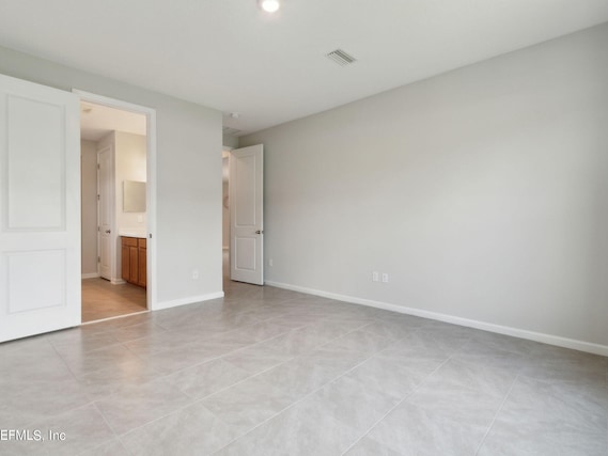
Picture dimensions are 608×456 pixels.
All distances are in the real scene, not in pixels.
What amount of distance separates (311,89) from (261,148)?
5.67 feet

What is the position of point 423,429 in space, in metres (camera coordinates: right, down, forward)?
(0.65, 1.10, 1.78)

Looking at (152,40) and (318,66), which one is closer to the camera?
(152,40)

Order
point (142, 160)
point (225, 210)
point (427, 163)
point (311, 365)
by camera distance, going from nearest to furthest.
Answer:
point (311, 365)
point (427, 163)
point (142, 160)
point (225, 210)

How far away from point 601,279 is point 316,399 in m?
2.63

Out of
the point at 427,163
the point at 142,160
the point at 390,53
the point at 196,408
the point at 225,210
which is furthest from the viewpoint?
the point at 225,210

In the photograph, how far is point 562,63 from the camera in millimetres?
2972

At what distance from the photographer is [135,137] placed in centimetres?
584

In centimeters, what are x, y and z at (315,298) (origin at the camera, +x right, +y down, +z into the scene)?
(16, 104, 472)

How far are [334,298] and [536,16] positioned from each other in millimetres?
3665

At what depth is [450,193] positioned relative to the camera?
3578mm

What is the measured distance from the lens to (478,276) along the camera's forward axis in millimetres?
3416

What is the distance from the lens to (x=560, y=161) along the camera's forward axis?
2.97 m

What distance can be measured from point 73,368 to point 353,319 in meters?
2.69

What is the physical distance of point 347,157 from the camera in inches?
177

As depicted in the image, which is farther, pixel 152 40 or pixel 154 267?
pixel 154 267

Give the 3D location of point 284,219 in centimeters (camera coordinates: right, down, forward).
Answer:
(-33, -15, 537)

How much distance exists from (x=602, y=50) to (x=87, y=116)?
613cm

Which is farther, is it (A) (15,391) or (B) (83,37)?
(B) (83,37)

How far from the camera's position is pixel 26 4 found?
231 cm

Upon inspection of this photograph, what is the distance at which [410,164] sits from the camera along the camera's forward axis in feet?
12.7

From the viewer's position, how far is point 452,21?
8.85 feet

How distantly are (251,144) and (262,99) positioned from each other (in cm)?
170
